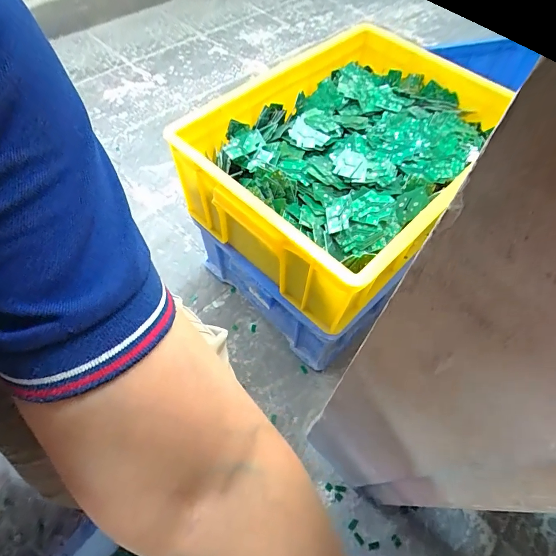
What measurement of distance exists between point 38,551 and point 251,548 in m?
0.538

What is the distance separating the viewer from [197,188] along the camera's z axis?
528 millimetres

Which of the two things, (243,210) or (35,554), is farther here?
(35,554)

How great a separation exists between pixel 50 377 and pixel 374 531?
57.4 centimetres

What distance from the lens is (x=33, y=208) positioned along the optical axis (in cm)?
13.2

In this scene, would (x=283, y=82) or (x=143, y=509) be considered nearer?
(x=143, y=509)

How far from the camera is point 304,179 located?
0.493 meters

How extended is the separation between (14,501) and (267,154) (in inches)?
25.25

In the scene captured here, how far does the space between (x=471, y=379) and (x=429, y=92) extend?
59.2cm

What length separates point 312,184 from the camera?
0.491m

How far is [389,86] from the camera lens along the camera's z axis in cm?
63.2

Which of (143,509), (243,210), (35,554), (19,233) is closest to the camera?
(19,233)

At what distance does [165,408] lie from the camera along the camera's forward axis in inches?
6.07

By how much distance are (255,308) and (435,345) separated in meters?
0.552

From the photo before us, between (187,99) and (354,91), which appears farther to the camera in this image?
(187,99)

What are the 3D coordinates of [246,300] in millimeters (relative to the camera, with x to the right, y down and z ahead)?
(-63, 46, 726)

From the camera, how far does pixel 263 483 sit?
0.583ft

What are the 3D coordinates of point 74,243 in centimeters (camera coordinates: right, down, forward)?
(-8.0, -1.3, 14.2)

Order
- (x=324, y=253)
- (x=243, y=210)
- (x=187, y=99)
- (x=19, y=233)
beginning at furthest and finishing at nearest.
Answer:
(x=187, y=99) > (x=243, y=210) > (x=324, y=253) > (x=19, y=233)

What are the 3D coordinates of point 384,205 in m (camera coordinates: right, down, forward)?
(0.139, -0.094, 0.468)

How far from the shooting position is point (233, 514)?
17.3cm

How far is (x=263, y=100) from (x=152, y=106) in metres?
0.696

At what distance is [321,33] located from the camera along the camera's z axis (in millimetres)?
1390
